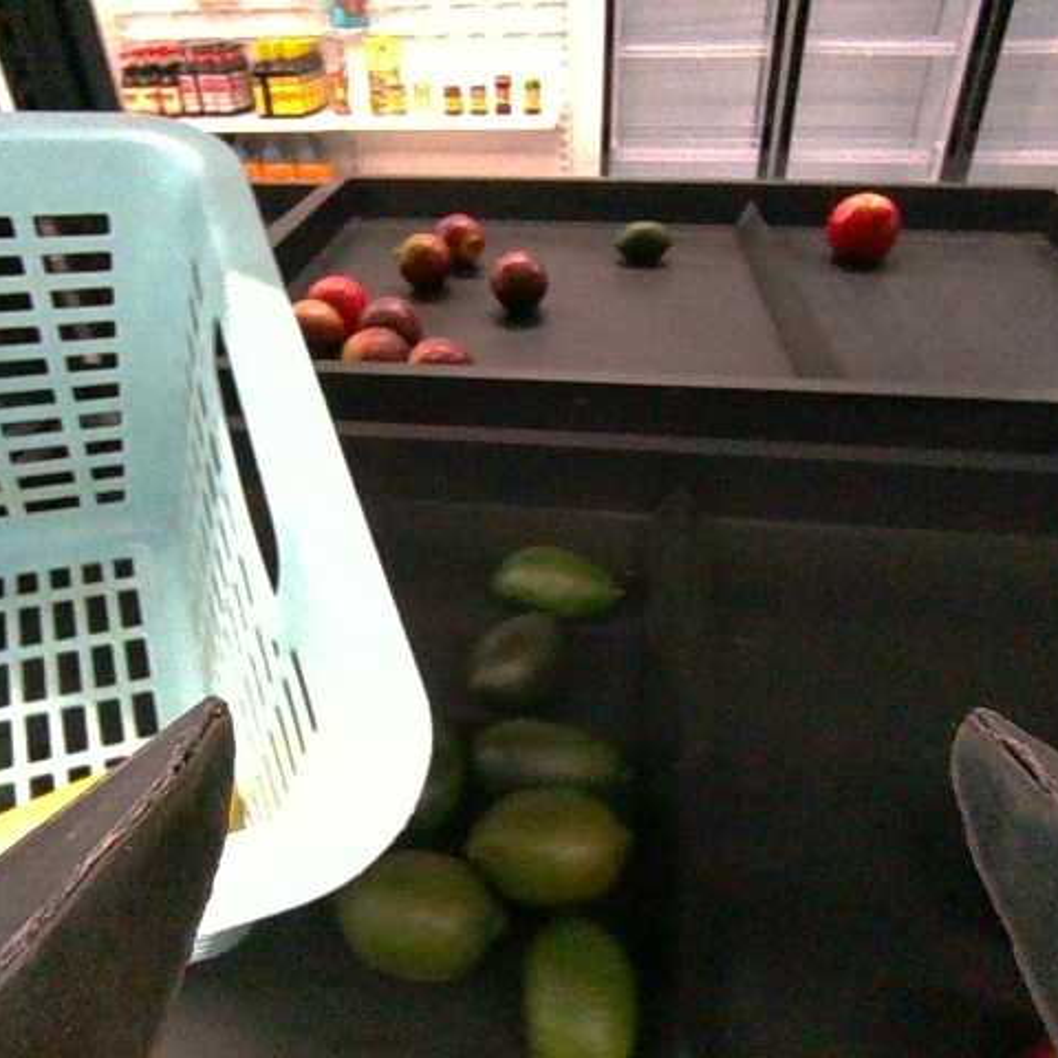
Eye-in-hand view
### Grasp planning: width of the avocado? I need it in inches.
2.5 inches.

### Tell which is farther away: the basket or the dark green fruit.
The dark green fruit.

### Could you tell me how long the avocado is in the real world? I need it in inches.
3.5 inches.

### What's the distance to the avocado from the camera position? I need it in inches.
18.3 inches.

